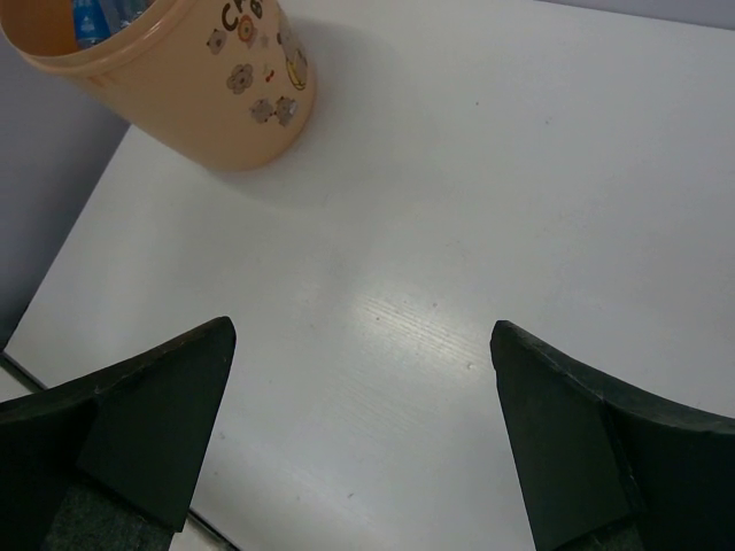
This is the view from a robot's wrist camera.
**Question:** Is the bin located at [195, 80] farther from the camera than the surface at [427, 165]?
[a] Yes [b] No
**Answer:** b

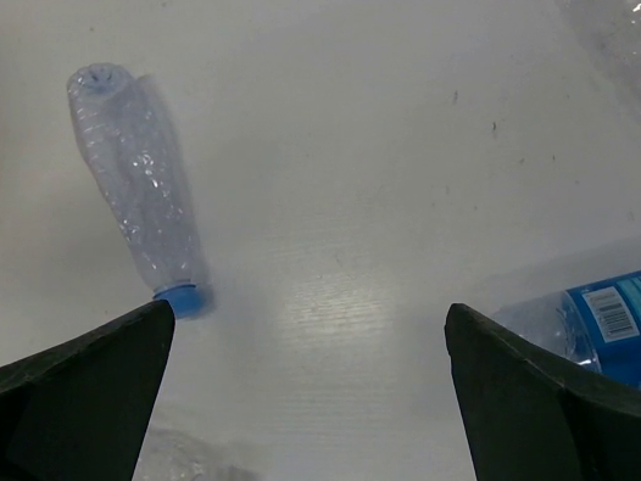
**Question:** Is the blue-capped bottle located at [138, 185] farther from the camera than the blue-labelled bottle located at [639, 323]?
[a] No [b] Yes
**Answer:** b

